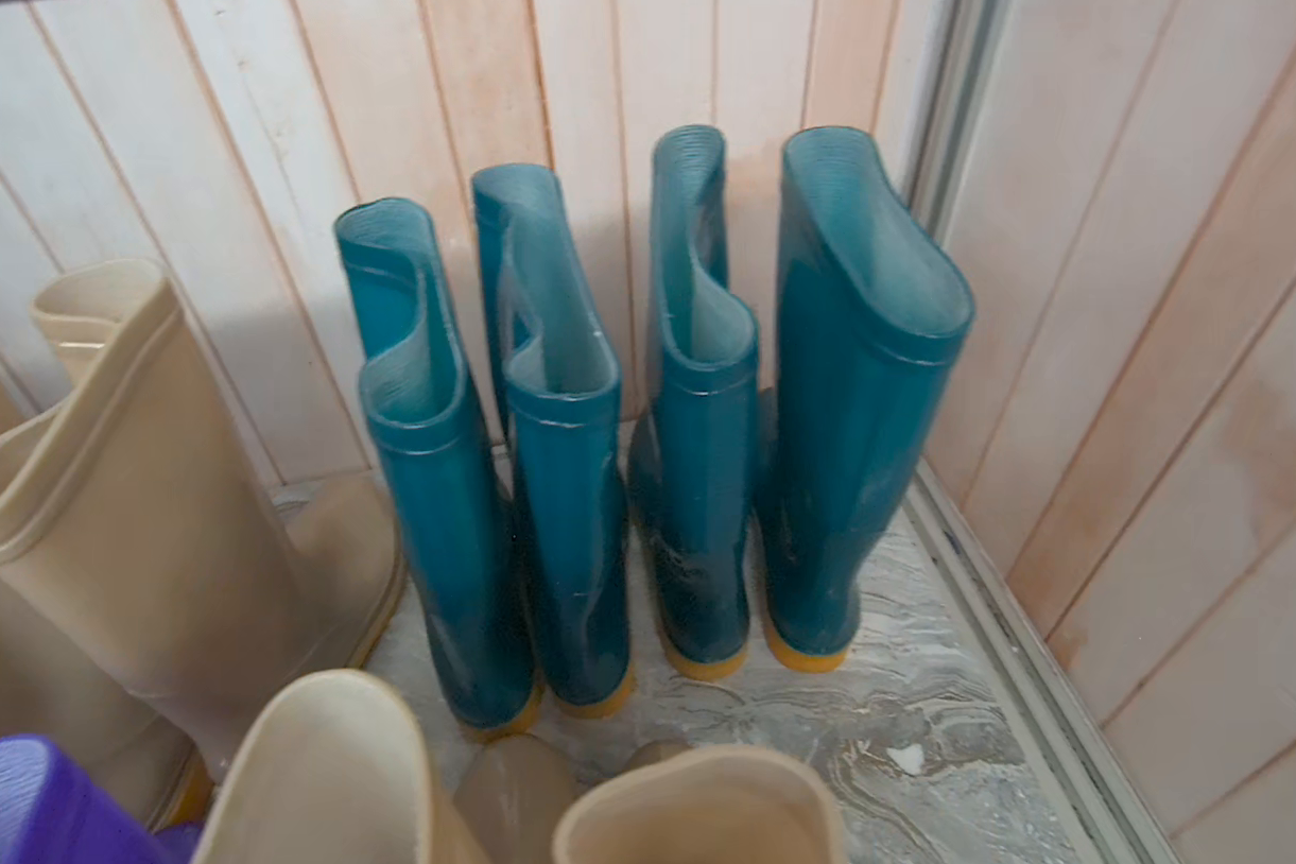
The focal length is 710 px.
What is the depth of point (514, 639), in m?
0.39
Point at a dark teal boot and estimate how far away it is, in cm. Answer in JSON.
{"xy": [422, 414], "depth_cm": 26.6}
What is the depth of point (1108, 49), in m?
0.39
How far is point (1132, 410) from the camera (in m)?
0.42
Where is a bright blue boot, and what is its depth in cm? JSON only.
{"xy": [698, 431], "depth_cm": 28.3}
